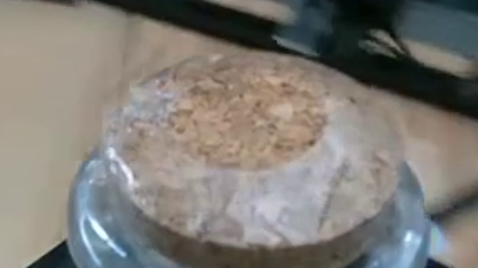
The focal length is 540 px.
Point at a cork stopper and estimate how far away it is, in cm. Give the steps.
Location: (242, 175)
Opposite edges: (113, 174), (396, 174)
Apparent size = 396 - 113 = 283 px
Actual size ≈ 3.3 cm
Distance = focal length * actual size / apparent size = 540 * 3.3 / 283 = 6.3 cm
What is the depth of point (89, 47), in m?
0.371
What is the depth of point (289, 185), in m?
0.060
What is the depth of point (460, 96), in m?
0.694
